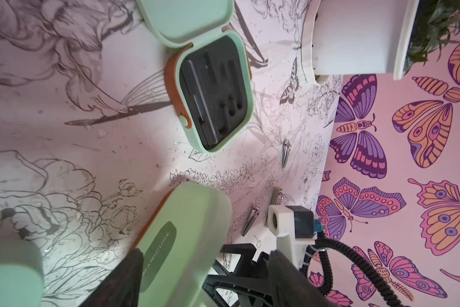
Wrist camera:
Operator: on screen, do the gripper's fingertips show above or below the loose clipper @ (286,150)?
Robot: The gripper's fingertips appear below the loose clipper @ (286,150) in the photo.
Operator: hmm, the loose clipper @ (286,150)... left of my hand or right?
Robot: From what I can see, right.
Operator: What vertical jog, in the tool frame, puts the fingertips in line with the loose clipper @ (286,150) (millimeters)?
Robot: Move the gripper 66 mm down.
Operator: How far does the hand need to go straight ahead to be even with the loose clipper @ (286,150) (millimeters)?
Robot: 274 mm along the approach axis.
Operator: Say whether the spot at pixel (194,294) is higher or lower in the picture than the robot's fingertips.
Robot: The spot at pixel (194,294) is lower in the picture.
